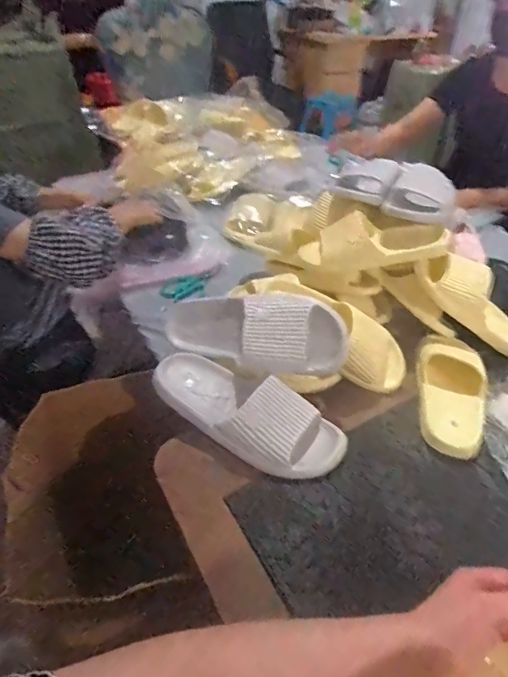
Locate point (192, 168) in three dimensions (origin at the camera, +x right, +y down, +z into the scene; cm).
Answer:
(-15.9, -44.1, 114.6)

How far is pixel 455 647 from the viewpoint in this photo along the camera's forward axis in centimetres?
39.2

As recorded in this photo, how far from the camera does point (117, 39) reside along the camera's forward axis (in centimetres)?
153.0

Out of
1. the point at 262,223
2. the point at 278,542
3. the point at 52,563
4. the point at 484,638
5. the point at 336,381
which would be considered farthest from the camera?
the point at 262,223

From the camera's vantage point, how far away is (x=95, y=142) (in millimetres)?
1695

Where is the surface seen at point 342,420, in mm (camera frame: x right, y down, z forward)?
(134, 124, 676)

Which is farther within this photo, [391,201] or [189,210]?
[189,210]

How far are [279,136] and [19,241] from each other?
3.328ft

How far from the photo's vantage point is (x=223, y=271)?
104.7cm

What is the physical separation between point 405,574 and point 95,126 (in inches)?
59.00

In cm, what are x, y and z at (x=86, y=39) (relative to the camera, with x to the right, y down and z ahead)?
(-61.7, -109.8, 162.5)

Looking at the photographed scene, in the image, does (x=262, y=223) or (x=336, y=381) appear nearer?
(x=336, y=381)

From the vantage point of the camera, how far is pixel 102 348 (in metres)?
1.06

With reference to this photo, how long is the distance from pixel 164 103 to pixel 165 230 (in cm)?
91.4

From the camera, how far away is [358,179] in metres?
0.82

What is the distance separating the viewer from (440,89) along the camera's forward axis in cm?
128.7

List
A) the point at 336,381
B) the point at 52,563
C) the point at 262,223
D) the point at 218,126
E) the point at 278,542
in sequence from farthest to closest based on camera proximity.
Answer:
the point at 218,126 > the point at 262,223 > the point at 336,381 > the point at 52,563 > the point at 278,542

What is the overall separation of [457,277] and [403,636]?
1.762ft

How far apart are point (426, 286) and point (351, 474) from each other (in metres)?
0.34

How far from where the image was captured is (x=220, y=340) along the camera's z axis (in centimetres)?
71.1

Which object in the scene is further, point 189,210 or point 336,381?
point 189,210

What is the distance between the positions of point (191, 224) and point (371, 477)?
2.091 ft

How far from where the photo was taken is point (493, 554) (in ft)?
1.71
